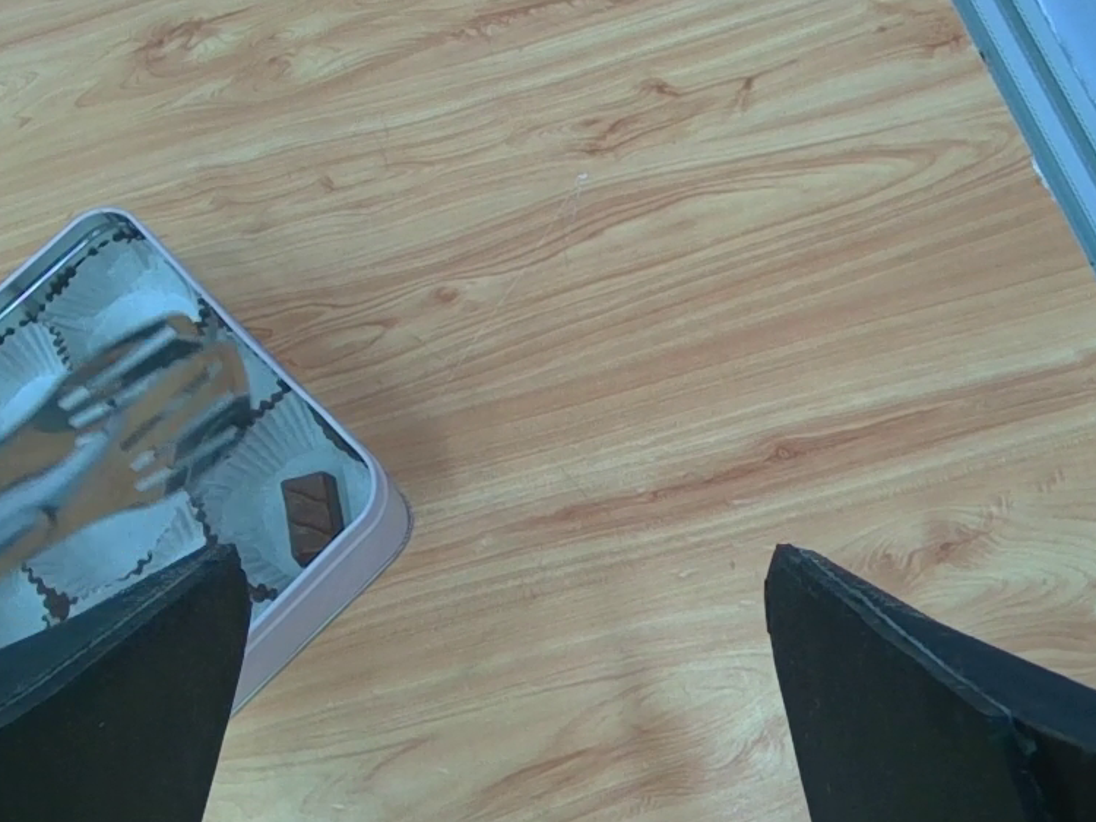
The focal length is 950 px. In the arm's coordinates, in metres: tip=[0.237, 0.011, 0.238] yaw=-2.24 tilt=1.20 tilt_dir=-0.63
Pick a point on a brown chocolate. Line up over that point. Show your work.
Brown chocolate: pixel (314, 505)
Spot straight below the gripper: (572, 693)
Offset right in the picture ≈ -0.100 m
Offset up in the picture ≈ 0.074 m
Picture right, in the arm's axes = (cos(yaw), sin(yaw)) = (cos(-2.24), sin(-2.24)) = (-0.620, -0.784)
Picture up, in the arm's axes = (-sin(yaw), cos(yaw)) = (0.784, -0.620)
Move = offset right × picture right + offset up × picture up = -0.100 × (-0.620, -0.784) + 0.074 × (0.784, -0.620) = (0.120, 0.033) m
Target = tip + move = (0.237, 0.011) + (0.120, 0.033) = (0.357, 0.044) m
Length of the move = √(0.120² + 0.033²) = 0.124 m
Lined up before the move (within 0.02 m)? 0.124 ≥ 0.02, so no
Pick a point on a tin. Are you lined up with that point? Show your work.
Tin: pixel (344, 588)
Spot straight below the gripper: (572, 693)
Offset right in the picture ≈ -0.085 m
Offset up in the picture ≈ 0.038 m
Picture right, in the arm's axes = (cos(yaw), sin(yaw)) = (cos(-2.24), sin(-2.24)) = (-0.620, -0.784)
Picture up, in the arm's axes = (-sin(yaw), cos(yaw)) = (0.784, -0.620)
Move = offset right × picture right + offset up × picture up = -0.085 × (-0.620, -0.784) + 0.038 × (0.784, -0.620) = (0.082, 0.043) m
Target = tip + move = (0.237, 0.011) + (0.082, 0.043) = (0.319, 0.054) m
Length of the move = √(0.082² + 0.043²) = 0.093 m
Lined up (within 0.02 m)? 0.093 ≥ 0.02, so no
